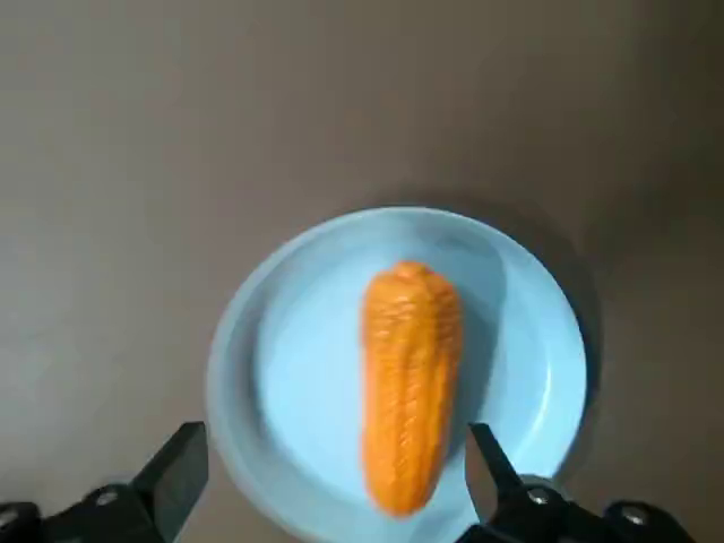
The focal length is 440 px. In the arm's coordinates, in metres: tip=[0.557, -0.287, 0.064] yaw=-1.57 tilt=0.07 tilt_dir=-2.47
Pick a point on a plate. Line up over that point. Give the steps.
Plate: pixel (532, 351)
Going straight down, the gripper lands at: (340, 361)
Gap right in the image ≈ 0.096 m
Gap up in the image ≈ 0.003 m
Image right, in the arm's axes = (cos(yaw), sin(yaw)) = (cos(-1.57), sin(-1.57)) = (0.001, -1.000)
Image up, in the arm's axes = (-sin(yaw), cos(yaw)) = (1.000, 0.001)
Move = gap right · image right + gap up · image up = 0.096 · (0.001, -1.000) + 0.003 · (1.000, 0.001) = (0.003, -0.096) m
New position = tip + move = (0.557, -0.287) + (0.003, -0.096) = (0.560, -0.383) m
Length of the move = √(0.003² + (-0.096)²) = 0.096 m
Already lined up (within 0.02 m)? 0.096 ≥ 0.02, so no
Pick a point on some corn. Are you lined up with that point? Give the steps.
Corn: pixel (410, 385)
Going straight down, the gripper lands at: (340, 361)
Gap right in the image ≈ 0.029 m
Gap up in the image ≈ 0.005 m (measured in the arm's xy plane; from this camera angle, the point appears below the landing spot)
Image right, in the arm's axes = (cos(yaw), sin(yaw)) = (cos(-1.57), sin(-1.57)) = (0.001, -1.000)
Image up, in the arm's axes = (-sin(yaw), cos(yaw)) = (1.000, 0.001)
Move = gap right · image right + gap up · image up = 0.029 · (0.001, -1.000) + 0.005 · (1.000, 0.001) = (0.005, -0.029) m
New position = tip + move = (0.557, -0.287) + (0.005, -0.029) = (0.562, -0.316) m
Length of the move = √(0.005² + (-0.029)²) = 0.029 m
Lined up (within 0.02 m)? 0.029 ≥ 0.02, so no
